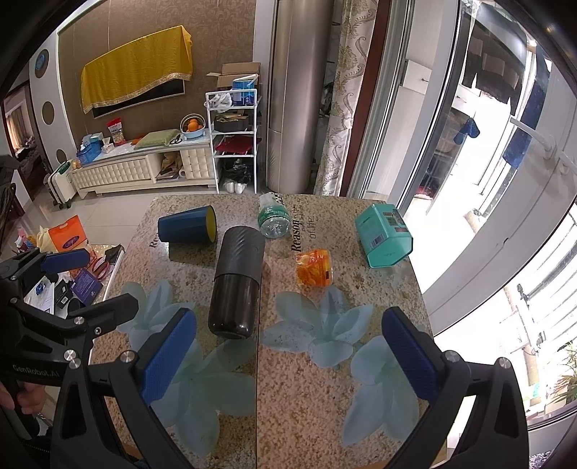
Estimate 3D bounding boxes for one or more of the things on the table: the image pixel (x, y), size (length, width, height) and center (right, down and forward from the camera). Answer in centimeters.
1. black tumbler: [234, 308], [17.6, 6.9, 8.1], [-7.9, 8.3, 34.3] cm
2. orange snack package: [314, 267], [5.7, 5.5, 6.7], [4.0, 6.8, 37.6] cm
3. teal box: [386, 239], [10.1, 8.8, 10.1], [18.6, 0.8, 42.1] cm
4. dark blue cup: [199, 225], [12.4, 5.5, 7.7], [-20.5, -0.6, 41.6] cm

